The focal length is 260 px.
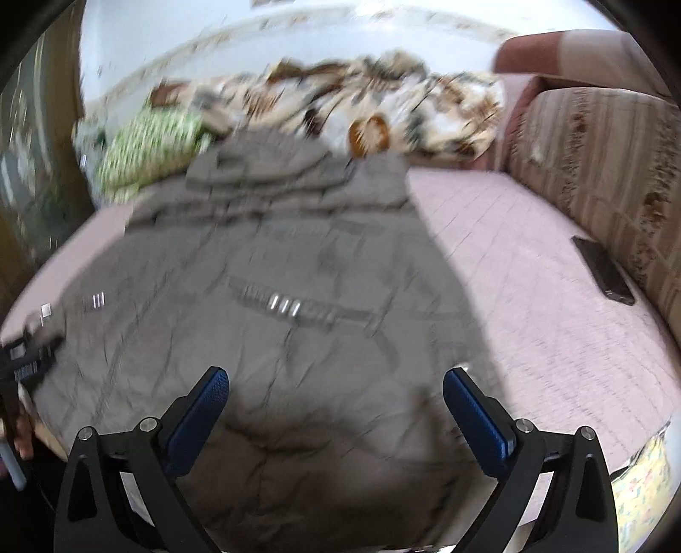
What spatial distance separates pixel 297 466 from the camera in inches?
4.10

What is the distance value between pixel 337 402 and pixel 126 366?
15.9 cm

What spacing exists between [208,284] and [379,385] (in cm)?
16.7

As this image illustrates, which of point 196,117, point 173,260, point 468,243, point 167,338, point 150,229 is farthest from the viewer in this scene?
point 196,117

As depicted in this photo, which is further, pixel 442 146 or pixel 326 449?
pixel 442 146

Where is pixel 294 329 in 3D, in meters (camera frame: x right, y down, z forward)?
(-0.028, 0.024, 0.169)

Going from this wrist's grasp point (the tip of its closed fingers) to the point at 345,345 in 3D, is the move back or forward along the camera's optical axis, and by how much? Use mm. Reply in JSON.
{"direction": "forward", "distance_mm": 27}

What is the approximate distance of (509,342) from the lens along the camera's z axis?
0.178 metres

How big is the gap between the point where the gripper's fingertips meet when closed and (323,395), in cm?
2.1

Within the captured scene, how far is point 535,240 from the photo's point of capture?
0.986 ft

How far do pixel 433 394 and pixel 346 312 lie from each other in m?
0.079

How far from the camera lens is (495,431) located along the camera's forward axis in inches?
2.38

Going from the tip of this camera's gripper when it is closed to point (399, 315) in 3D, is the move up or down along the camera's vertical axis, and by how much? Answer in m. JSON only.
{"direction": "up", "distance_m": 0.021}

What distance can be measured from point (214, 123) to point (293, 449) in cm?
74.7

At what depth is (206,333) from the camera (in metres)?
0.167

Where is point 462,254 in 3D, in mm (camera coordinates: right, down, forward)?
(148, -45, 277)

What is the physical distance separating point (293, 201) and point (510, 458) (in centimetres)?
34.3

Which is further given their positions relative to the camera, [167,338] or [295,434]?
[167,338]

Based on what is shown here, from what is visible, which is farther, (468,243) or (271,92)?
(271,92)

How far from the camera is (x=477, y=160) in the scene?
575 mm

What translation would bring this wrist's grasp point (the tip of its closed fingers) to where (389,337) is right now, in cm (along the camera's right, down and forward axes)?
(3.2, -0.9, 3.0)

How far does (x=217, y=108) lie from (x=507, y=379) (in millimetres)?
801

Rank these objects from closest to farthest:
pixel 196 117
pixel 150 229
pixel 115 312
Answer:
pixel 115 312 < pixel 150 229 < pixel 196 117

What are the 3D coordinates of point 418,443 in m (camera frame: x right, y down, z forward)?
(0.040, 0.073, 0.108)

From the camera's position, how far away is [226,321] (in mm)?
176

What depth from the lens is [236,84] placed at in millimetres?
583

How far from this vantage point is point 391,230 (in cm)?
24.8
